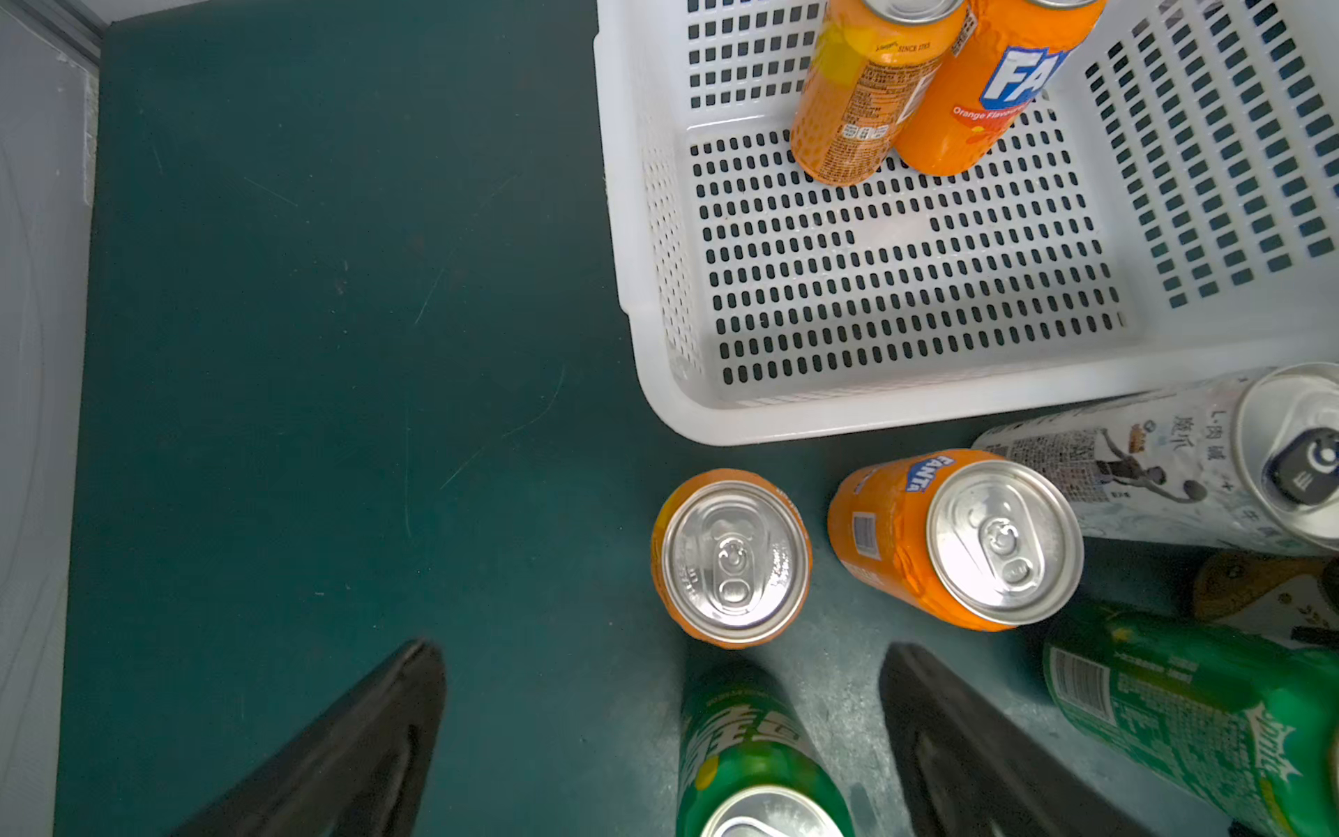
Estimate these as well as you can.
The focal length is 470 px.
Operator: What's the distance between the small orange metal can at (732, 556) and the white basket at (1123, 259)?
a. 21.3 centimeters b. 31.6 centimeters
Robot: b. 31.6 centimeters
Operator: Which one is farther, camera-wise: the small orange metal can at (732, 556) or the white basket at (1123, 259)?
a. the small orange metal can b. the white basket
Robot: b. the white basket
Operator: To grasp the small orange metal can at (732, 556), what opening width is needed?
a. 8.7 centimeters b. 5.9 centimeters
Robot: b. 5.9 centimeters
